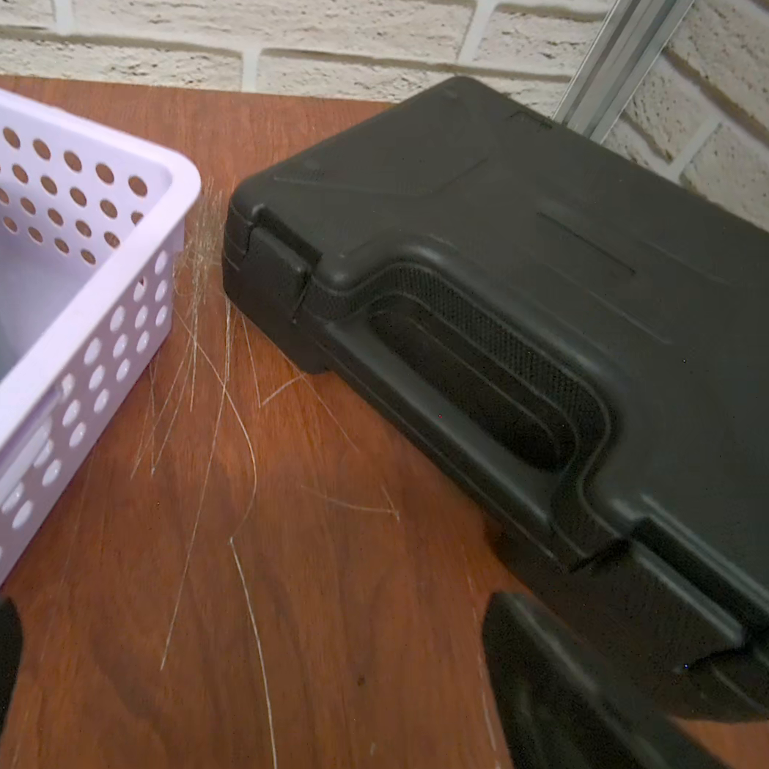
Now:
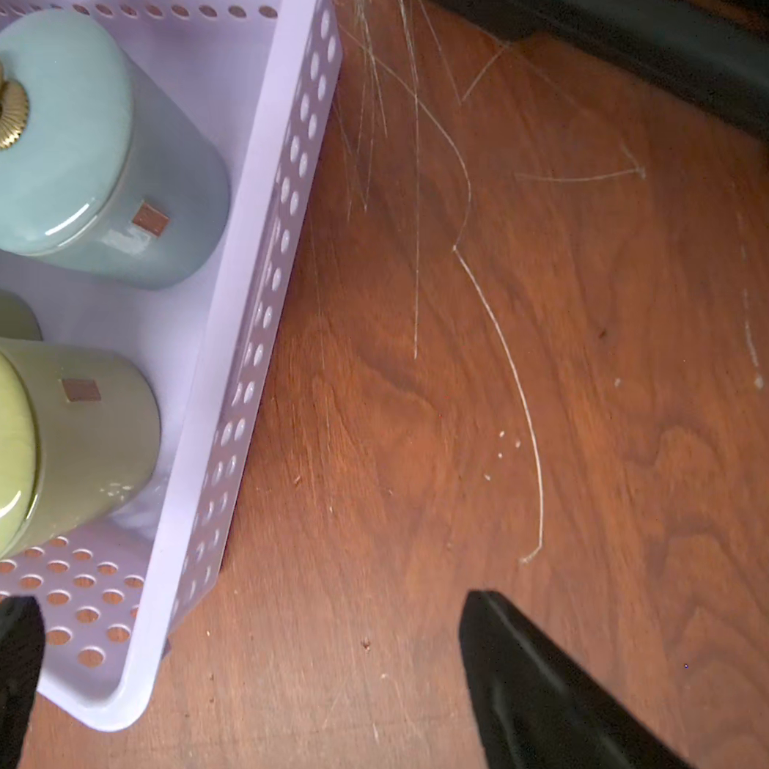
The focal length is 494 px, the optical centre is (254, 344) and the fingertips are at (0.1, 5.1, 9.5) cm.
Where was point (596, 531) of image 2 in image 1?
out of view
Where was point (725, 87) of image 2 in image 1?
[455, 452]
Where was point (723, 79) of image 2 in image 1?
[453, 444]
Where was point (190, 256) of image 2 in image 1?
out of view
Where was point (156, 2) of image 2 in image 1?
[14, 217]
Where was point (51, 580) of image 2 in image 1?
out of view
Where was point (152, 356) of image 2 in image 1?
out of view
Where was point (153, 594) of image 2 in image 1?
out of view
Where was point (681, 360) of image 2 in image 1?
[431, 730]
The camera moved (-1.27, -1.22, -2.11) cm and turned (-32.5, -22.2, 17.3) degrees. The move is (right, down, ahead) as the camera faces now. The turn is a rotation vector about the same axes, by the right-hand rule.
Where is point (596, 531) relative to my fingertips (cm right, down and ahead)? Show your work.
In image 1: out of view, so can't triangulate
Estimated depth ≈ 17.0 cm
Right of the camera ≈ 11.8 cm
Down from the camera ≈ 6.0 cm
From the fingertips = (right, down, depth) − fingertips = (11.8, 6.0, 17.0) − (0.1, 5.1, 9.5) = (11.7, 0.9, 7.5) cm
Between the fingers? no
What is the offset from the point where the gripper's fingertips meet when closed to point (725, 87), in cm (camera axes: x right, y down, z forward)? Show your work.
In image 1: (455, 452)
Lens distortion: small, but non-square pixels can throw off triangulation
Estimated depth ≈ 13.6 cm
Right of the camera ≈ 13.0 cm
Down from the camera ≈ -6.6 cm
From the fingertips = (right, down, depth) − fingertips = (13.0, -6.6, 13.6) − (0.1, 5.1, 9.5) = (12.9, -11.7, 4.1) cm
Between the fingers? no
